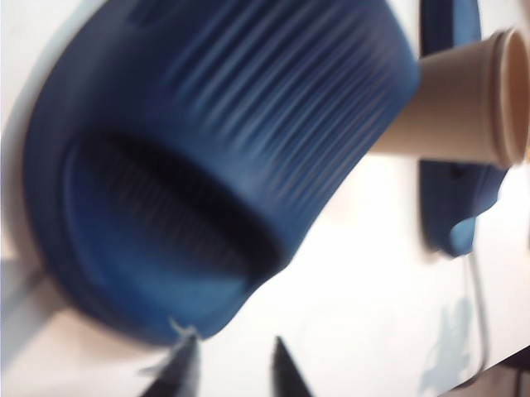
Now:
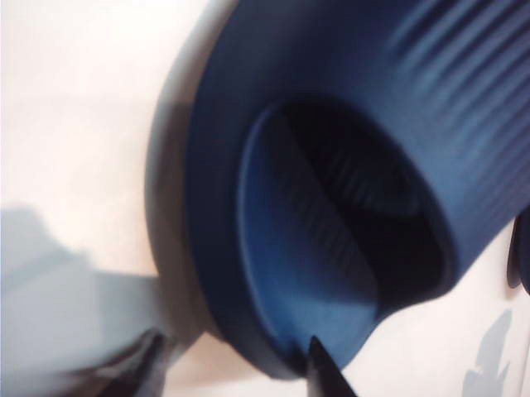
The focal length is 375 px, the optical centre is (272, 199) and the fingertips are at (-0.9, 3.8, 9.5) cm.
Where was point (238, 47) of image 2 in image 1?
[59, 92]
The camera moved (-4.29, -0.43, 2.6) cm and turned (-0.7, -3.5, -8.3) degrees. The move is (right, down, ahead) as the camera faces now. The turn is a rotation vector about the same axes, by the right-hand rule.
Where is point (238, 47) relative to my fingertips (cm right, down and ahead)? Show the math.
Match in image 1: (59, 92)
Lens distortion: small
Corrected for the turn = (59, 92) rotated by (0.7, 3.5, 8.3) degrees = (105, 63)
Shift in x = 105 - 238 = -133 px
Pixels from centre = 105 - 272 = -167 px
Depth = (focal length · move right - pixels from centre · move ahead) / shift = (375 · (-4.29) - (-167) · 2.6) / (-133) = (-1608.75 - (-434.2)) / (-133) = -1174.55 / (-133) = 8.8 cm
Right of the camera = (x - centre x) · depth / focal length = (238 - 272) · 8.8 / 375 = -0.8 cm
Down from the camera = (y - centre y) · depth / focal length = (47 - 199) · 8.8 / 375 = -3.6 cm
Offset = (right, down, depth) - fingertips = (-0.8, -3.6, 8.8) - (-0.9, 3.8, 9.5) = (0.1, -7.4, -0.7) cm
Between the fingers? no
